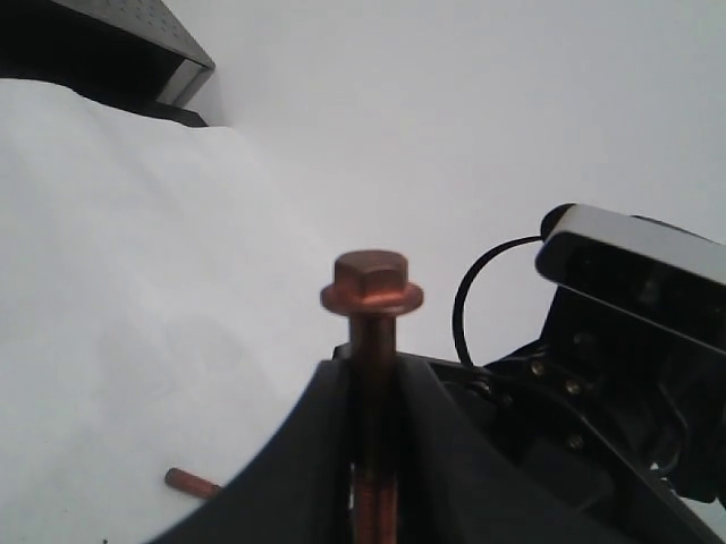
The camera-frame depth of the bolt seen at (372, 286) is 10cm.
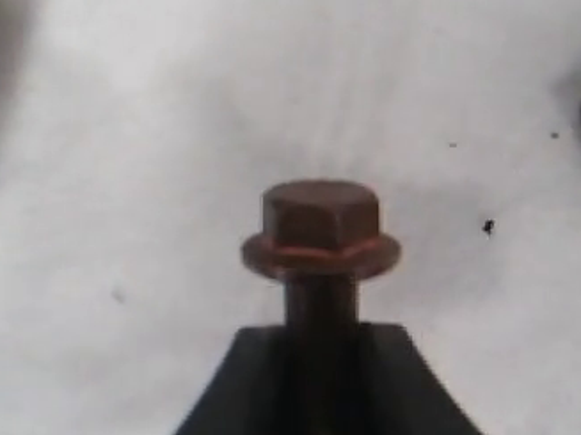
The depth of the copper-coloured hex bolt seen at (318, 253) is 11cm.
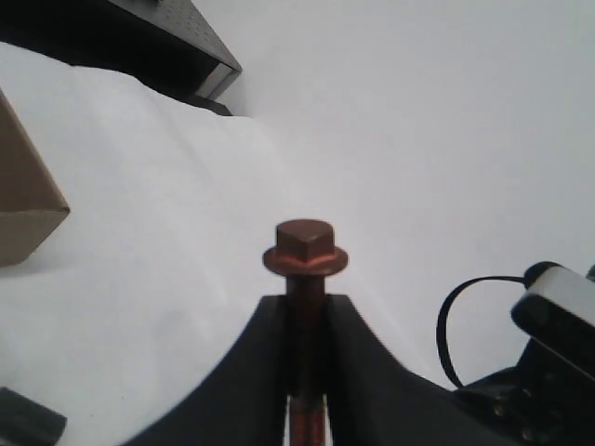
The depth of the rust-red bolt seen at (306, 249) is 10cm.
